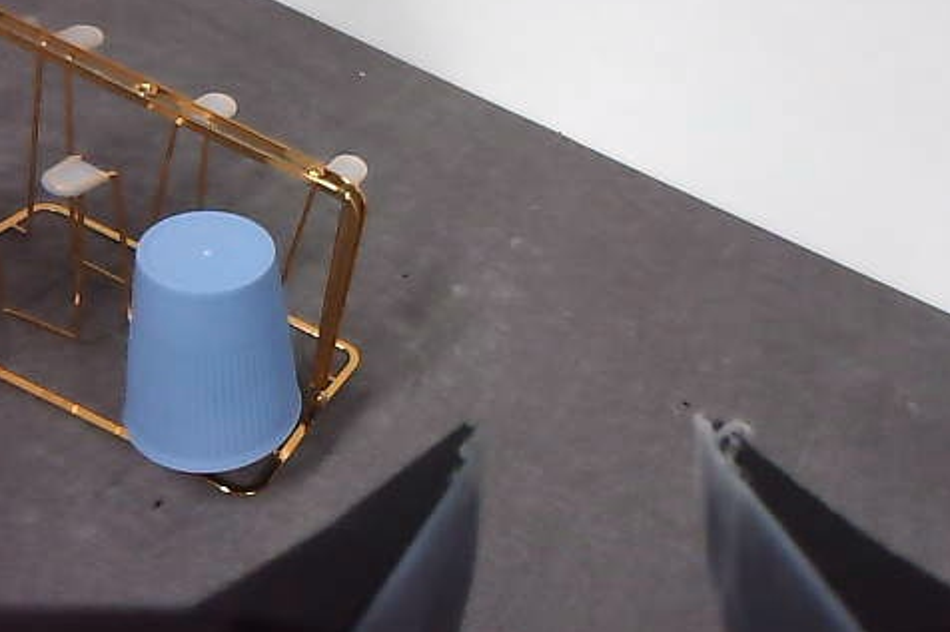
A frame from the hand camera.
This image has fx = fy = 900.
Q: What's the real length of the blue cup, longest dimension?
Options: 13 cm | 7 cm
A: 13 cm
